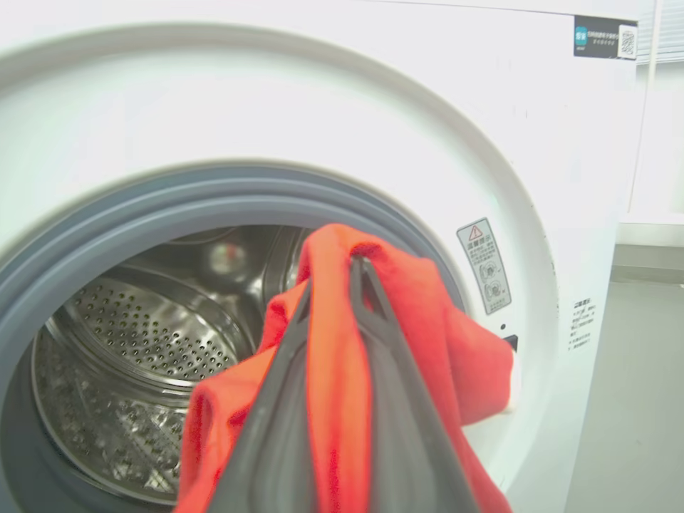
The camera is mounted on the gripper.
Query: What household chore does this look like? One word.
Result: Laundry
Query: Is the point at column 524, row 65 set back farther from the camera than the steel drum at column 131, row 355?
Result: No
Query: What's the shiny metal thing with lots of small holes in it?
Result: A washing machine drum
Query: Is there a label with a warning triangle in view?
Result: Yes, there's a grey label with a warning triangle on the right side of the round door opening.
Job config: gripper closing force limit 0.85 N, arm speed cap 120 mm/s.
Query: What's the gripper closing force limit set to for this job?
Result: The gripper closing force limit is set to 0.85 N.
